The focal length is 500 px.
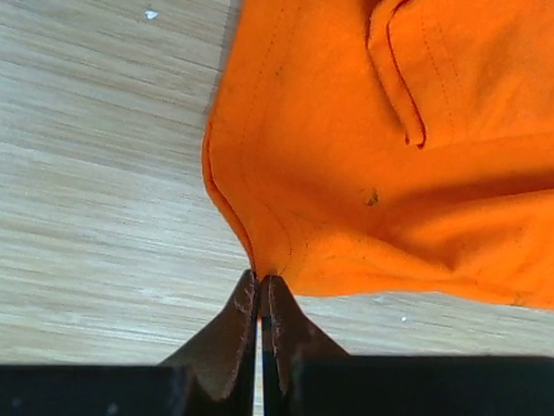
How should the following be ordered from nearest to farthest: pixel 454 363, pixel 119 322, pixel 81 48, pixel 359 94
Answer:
pixel 454 363 < pixel 81 48 < pixel 359 94 < pixel 119 322

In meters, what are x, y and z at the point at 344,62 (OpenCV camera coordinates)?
(0.025, -0.054, 0.186)

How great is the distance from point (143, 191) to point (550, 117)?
171 millimetres

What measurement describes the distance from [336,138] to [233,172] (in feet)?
0.142

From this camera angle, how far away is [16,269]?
194mm

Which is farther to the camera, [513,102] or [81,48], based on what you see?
[513,102]

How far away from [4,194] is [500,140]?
20.0 cm

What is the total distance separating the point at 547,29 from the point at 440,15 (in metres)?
0.047

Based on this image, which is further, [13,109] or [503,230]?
[503,230]

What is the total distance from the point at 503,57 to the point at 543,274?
0.383ft

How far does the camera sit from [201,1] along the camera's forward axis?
16.7cm

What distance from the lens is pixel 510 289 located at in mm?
247

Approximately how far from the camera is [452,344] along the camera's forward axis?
0.867 feet

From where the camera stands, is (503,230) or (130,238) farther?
(503,230)

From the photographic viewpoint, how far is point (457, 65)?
0.629 feet

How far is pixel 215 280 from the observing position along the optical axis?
0.215 m

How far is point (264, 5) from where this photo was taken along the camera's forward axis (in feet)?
0.560

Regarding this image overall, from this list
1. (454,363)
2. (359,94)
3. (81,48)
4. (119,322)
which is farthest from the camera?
(119,322)

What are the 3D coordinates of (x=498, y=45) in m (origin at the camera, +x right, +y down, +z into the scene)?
(0.086, -0.063, 0.192)

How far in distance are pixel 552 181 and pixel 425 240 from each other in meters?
0.065

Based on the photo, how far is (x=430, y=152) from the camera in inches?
8.16

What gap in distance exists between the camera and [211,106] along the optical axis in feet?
0.599

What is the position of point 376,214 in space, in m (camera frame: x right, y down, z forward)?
(0.043, 0.003, 0.213)
